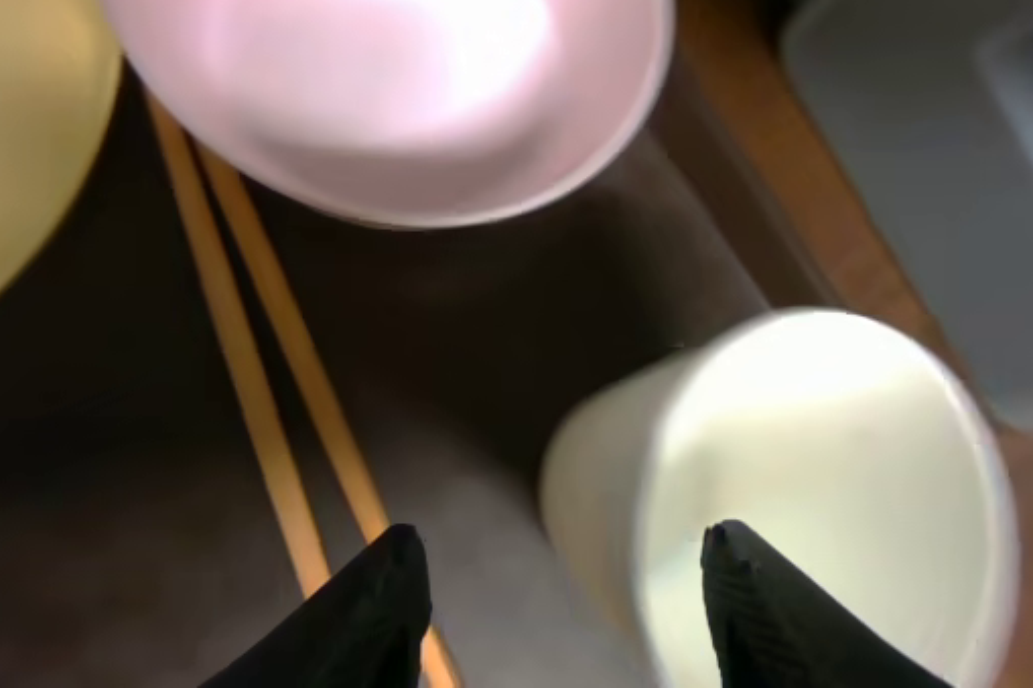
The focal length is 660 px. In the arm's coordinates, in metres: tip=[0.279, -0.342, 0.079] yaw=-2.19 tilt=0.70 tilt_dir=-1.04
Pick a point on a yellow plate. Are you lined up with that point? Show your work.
Yellow plate: at (11, 45)
Where the gripper would land, going straight down: (453, 502)
Error right in the image ≈ -0.105 m
Error up in the image ≈ 0.103 m
Image right, in the arm's axes = (cos(yaw), sin(yaw)) = (cos(-2.19), sin(-2.19)) = (-0.580, -0.814)
Image up, in the arm's axes = (-sin(yaw), cos(yaw)) = (0.814, -0.580)
Move = error right × image right + error up × image up = -0.105 × (-0.580, -0.814) + 0.103 × (0.814, -0.580) = (0.145, 0.026) m
New position = tip + move = (0.279, -0.342) + (0.145, 0.026) = (0.424, -0.316) m
Length of the move = √(0.145² + 0.026²) = 0.147 m
Lined up (within 0.02 m)? 0.147 ≥ 0.02, so no
